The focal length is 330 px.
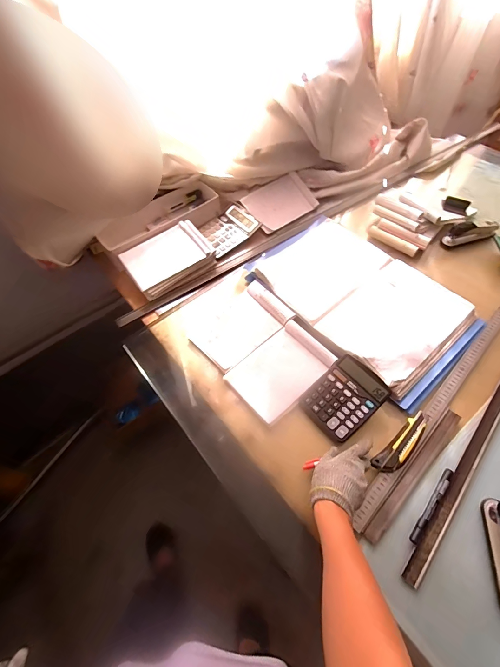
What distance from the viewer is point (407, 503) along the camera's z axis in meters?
0.550

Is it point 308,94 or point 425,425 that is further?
point 308,94

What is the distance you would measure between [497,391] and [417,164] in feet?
2.462

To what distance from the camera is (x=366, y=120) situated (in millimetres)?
970

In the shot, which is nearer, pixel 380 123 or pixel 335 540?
pixel 335 540

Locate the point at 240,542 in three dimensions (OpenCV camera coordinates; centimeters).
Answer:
(-3.8, 79.4, 124.4)

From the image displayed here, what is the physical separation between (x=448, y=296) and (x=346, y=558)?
1.961 feet

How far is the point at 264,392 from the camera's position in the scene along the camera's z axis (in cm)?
65.7

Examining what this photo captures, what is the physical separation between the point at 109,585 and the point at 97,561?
0.088 m

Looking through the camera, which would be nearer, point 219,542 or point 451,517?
point 451,517

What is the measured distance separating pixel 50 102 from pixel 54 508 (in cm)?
122.4

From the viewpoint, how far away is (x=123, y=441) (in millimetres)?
1189

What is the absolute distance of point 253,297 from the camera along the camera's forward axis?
0.768m

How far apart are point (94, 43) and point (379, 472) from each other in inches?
41.99

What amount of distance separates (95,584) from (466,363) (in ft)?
4.337

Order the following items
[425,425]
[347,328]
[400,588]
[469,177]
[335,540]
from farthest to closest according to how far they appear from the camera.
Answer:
1. [469,177]
2. [347,328]
3. [425,425]
4. [400,588]
5. [335,540]

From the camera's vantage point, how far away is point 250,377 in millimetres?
674

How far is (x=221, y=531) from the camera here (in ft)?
4.109

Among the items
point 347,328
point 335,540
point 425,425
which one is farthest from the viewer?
point 347,328

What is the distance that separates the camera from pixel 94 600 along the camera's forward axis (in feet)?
3.579

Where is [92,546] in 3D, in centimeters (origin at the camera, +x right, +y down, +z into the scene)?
(-54.9, 74.2, 113.9)

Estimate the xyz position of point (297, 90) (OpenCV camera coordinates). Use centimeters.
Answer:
(12.1, -61.9, 83.2)

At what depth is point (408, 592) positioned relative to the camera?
492 mm
